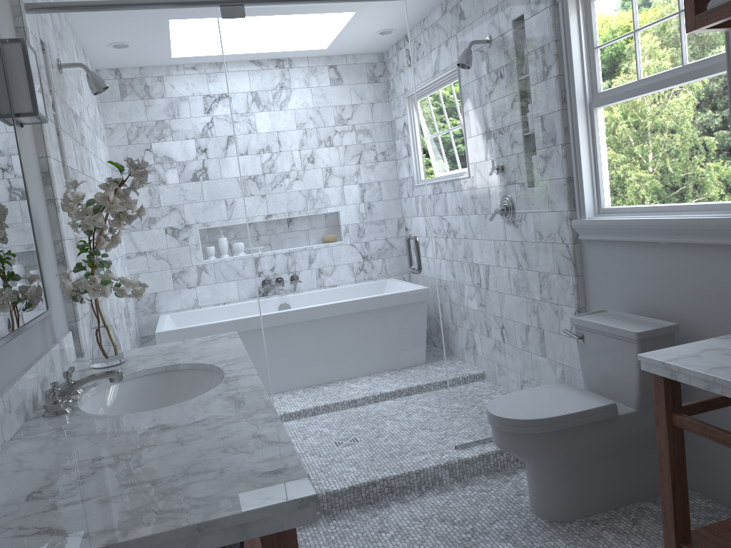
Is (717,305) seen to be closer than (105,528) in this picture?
No

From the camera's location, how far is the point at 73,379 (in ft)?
6.89

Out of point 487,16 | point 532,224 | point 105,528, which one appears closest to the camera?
point 105,528

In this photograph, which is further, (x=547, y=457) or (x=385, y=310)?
(x=385, y=310)

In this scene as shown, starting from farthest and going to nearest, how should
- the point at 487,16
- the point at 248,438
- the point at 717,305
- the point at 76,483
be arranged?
the point at 487,16, the point at 717,305, the point at 248,438, the point at 76,483

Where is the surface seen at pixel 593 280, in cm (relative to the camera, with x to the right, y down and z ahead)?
(110, 3, 305)

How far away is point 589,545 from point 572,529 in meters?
0.12

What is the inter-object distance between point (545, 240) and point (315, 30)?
3.89 meters

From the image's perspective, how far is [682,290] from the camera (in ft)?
8.22

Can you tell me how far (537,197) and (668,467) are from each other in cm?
423

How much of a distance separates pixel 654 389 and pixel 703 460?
823mm

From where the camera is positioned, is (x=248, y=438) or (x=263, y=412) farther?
(x=263, y=412)

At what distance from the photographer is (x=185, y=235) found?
265 inches

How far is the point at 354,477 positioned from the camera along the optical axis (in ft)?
9.44

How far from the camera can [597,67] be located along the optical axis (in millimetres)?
2905

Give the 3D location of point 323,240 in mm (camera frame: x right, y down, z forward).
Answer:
(-462, -369, 6881)

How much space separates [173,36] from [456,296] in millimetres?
4449

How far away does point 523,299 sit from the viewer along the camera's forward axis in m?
5.74

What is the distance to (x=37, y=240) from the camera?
221cm

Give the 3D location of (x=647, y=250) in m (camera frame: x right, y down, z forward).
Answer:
(1.18, -0.10, 2.66)

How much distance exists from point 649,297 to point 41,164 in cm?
252

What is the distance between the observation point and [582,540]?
2.34m

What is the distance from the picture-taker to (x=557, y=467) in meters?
2.46
